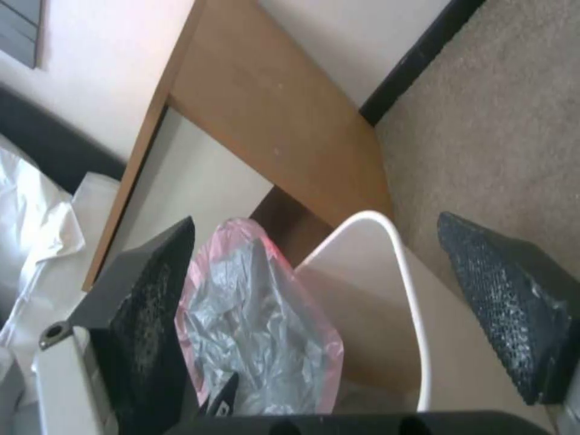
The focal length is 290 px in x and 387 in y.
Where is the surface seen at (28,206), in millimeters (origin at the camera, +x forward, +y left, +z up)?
(644, 578, 17)

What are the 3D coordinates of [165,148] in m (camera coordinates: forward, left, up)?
(0.362, 0.155, 0.064)

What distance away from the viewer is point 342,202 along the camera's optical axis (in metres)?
0.473

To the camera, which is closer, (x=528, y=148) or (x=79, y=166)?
(x=528, y=148)

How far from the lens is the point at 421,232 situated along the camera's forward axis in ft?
1.721

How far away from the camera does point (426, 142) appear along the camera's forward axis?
580 millimetres

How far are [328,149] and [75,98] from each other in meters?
0.612

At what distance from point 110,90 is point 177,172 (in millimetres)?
435

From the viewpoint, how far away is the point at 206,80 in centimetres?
37.3

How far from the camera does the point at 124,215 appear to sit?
431 millimetres

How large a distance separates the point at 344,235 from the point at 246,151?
172mm

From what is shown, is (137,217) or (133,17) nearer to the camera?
(137,217)

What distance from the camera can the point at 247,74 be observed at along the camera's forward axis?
440 millimetres

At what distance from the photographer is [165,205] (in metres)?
0.423

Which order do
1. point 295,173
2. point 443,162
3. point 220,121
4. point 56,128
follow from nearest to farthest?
1. point 220,121
2. point 295,173
3. point 443,162
4. point 56,128

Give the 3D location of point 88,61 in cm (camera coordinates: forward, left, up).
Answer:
(63.7, 44.1, 25.5)

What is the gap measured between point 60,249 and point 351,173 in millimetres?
602

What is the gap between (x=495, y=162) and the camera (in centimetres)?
45.8

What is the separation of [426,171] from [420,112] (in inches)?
4.70

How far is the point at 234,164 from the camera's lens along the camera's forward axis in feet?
1.239

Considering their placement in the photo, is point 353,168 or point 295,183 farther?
point 353,168

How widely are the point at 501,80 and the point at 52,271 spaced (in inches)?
34.90

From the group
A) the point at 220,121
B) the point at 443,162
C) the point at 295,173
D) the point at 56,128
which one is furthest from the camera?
the point at 56,128
